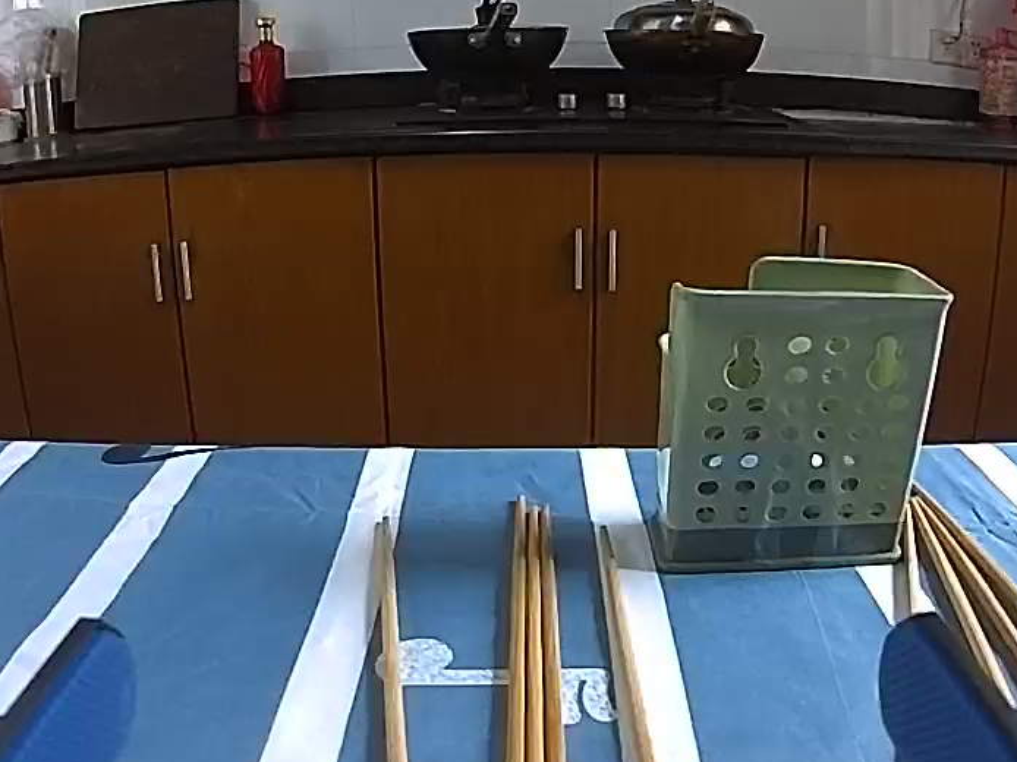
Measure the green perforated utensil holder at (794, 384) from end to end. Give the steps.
Actual span ≈ 15.0 cm
Edge pixels: (797, 565), (810, 258)
Apparent span = sqrt((810 - 797)^2 + (565 - 258)^2) = 307 px
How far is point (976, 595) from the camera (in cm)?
37.8
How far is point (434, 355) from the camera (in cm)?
156.2
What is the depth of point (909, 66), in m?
1.91
